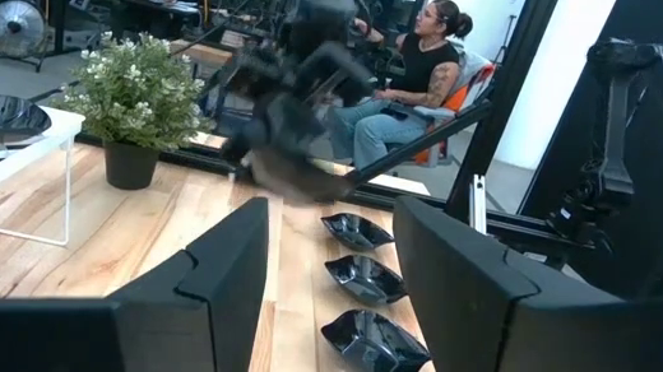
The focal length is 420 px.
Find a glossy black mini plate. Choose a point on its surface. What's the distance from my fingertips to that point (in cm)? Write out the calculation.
Where the fingertips would meet: at (334, 219), depth ≈ 11.0 cm
Glossy black mini plate: at (353, 229), depth ≈ 60.9 cm
Ahead = object depth - fingertip depth = 60.9 - 11.0 = 49.9 cm
Right of the fingertips ≈ 7.5 cm
Down from the fingertips ≈ 10.3 cm
Distance = √(ahead² + right² + down²) = √(49.9² + 7.5² + 10.3²) = 51.5 cm
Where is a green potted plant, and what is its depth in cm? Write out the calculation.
Pixel: (135, 93)
Opposite edges: (83, 52), (175, 148)
Span in pixels = √((175 - 83)² + (148 - 52)²) = 133 px
True span ≈ 17.8 cm
Depth = focal length · true span / span in pixels = 420 · 17.8 / 133 = 56.2 cm
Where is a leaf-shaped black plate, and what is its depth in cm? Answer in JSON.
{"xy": [379, 348], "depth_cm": 40.5}
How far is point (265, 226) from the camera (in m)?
0.096
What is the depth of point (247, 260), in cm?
8.0
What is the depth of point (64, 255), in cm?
45.7
